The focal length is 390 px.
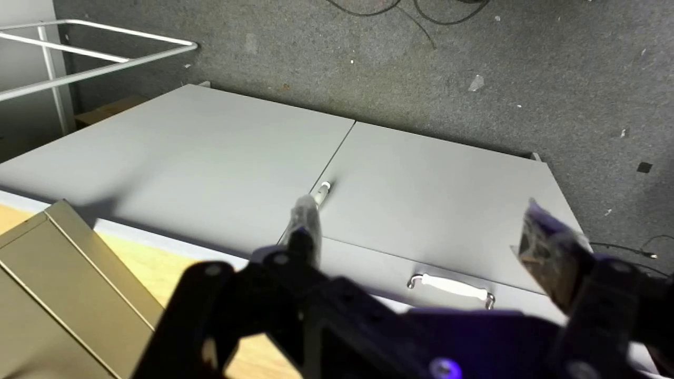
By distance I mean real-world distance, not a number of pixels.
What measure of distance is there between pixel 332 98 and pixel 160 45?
683mm

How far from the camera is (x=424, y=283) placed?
23.06 inches

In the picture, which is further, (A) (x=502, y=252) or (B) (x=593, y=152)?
(B) (x=593, y=152)

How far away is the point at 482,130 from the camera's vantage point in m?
1.180

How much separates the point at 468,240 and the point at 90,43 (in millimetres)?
1568

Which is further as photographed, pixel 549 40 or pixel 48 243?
pixel 549 40

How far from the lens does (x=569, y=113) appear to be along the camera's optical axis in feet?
3.614

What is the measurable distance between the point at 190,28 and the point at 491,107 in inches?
40.33

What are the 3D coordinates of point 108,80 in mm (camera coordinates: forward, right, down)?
(1521, -908, -430)

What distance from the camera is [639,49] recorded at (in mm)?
999

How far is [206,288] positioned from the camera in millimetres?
99

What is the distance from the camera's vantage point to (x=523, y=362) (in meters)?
0.081

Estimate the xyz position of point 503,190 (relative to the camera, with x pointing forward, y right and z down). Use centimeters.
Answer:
(86.5, 36.7, 0.3)

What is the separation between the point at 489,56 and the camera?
3.539 feet

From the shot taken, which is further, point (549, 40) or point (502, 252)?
point (549, 40)

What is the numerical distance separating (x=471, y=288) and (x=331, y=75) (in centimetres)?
86.5

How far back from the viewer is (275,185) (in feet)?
2.684

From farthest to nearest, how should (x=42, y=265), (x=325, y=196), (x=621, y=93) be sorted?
1. (x=621, y=93)
2. (x=325, y=196)
3. (x=42, y=265)

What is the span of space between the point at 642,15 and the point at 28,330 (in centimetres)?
140.7

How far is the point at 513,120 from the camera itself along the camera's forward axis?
1.143 m

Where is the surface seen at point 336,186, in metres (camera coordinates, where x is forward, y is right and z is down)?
(0.810, -0.007, -0.007)

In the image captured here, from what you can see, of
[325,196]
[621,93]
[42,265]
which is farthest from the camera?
[621,93]

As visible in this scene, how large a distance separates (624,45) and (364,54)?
0.685 metres
